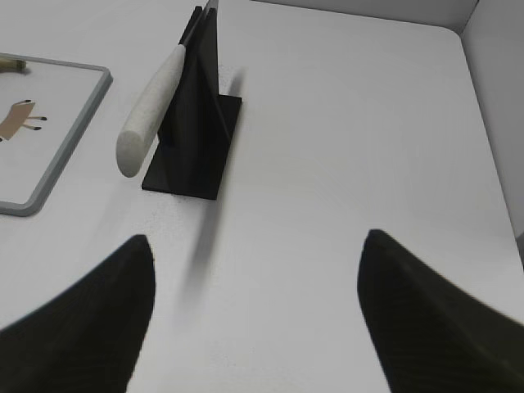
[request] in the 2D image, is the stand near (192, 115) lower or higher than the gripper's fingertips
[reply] Higher
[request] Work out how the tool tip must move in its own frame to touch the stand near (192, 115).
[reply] 2.3 in to the left / 1.1 in down / 10.8 in forward
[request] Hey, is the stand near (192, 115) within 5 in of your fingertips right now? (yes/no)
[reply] No
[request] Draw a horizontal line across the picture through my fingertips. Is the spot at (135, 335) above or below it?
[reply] Below
